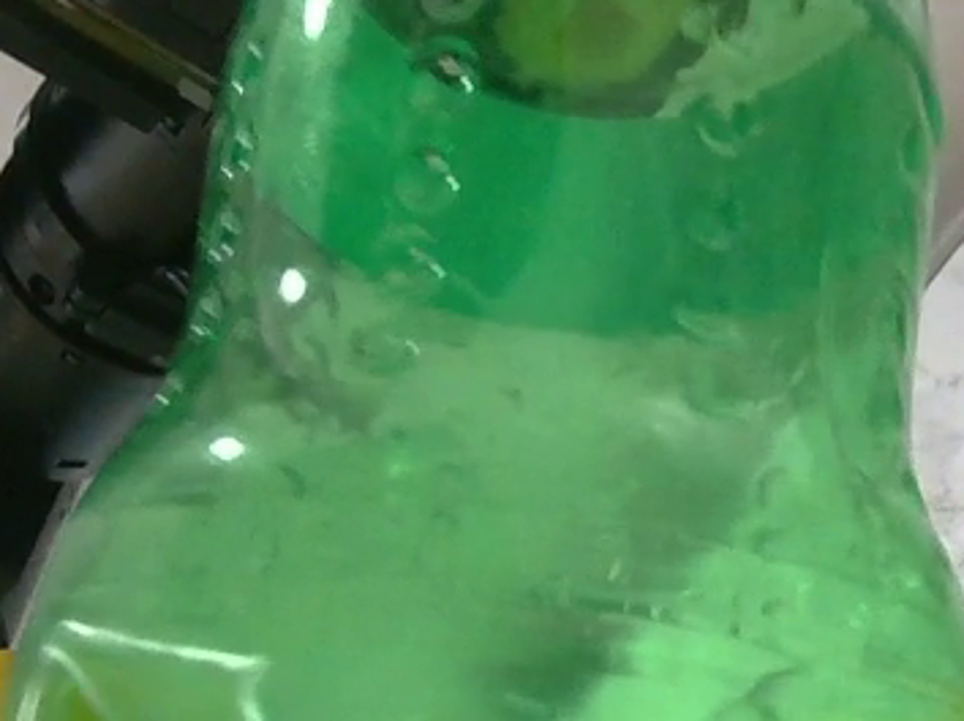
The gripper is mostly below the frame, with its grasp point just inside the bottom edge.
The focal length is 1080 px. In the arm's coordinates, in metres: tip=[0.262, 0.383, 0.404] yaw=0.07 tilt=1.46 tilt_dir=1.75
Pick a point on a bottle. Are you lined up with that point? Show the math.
Bottle: at (507, 602)
Spot straight below the gripper: below the image
Error right in the image ≈ 0.017 m
Error up in the image ≈ -0.012 m (measured in the arm's xy plane; from this camera angle, the point appears above the landing spot)
Image right, in the arm's axes = (cos(yaw), sin(yaw)) = (cos(0.07), sin(0.07)) = (0.998, 0.070)
Image up, in the arm's axes = (-sin(yaw), cos(yaw)) = (-0.070, 0.998)
Move = error right * image right + error up * image up = 0.017 * (0.998, 0.070) + (-0.012) * (-0.070, 0.998) = (0.018, -0.011) m
Target = tip + move = (0.262, 0.383) + (0.018, -0.011) = (0.280, 0.372) m
Length of the move = sqrt(0.018^2 + (-0.011)^2) = 0.021 m
Lined up (within 0.02 m)? 0.021 >= 0.02, so no
